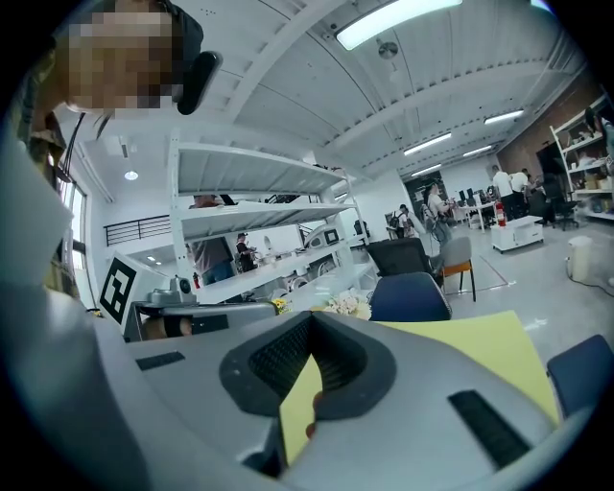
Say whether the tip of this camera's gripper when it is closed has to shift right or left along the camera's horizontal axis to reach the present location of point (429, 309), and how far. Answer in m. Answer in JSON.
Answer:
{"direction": "right", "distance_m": 0.568}

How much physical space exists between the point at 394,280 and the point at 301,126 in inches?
96.61

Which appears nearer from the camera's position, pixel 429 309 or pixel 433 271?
pixel 429 309

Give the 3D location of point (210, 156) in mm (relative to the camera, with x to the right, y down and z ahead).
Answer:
(-643, -545, 747)

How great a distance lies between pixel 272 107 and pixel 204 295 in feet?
7.091

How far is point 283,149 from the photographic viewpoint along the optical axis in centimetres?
202.7

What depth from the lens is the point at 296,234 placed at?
187.02 inches

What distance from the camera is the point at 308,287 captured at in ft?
5.457

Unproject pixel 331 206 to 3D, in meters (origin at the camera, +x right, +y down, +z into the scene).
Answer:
(0.217, -0.355, 1.455)

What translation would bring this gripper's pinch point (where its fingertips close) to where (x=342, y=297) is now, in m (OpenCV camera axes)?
(0.110, 0.125, 0.326)

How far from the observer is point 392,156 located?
11.751 feet

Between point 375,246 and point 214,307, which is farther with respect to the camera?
point 375,246

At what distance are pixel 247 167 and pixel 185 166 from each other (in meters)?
0.466

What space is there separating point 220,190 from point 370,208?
515.7 centimetres

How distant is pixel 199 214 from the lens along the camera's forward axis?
61.2 cm

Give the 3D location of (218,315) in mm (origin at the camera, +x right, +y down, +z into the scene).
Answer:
(-82, 66, 108)

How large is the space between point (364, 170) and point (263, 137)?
3.642m

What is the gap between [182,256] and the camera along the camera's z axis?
1.724 ft

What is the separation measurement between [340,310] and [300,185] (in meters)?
1.695

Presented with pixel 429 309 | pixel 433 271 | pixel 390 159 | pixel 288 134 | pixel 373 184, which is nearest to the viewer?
pixel 429 309

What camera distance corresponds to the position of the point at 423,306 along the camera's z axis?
558 millimetres

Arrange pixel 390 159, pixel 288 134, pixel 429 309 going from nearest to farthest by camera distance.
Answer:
1. pixel 429 309
2. pixel 288 134
3. pixel 390 159

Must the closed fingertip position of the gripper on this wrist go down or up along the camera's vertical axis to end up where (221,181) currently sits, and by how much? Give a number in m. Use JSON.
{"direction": "up", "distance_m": 0.575}

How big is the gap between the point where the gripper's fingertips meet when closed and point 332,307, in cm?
34.6

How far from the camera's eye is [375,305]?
732 mm

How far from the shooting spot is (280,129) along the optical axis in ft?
6.163

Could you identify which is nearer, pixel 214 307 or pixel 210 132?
pixel 214 307
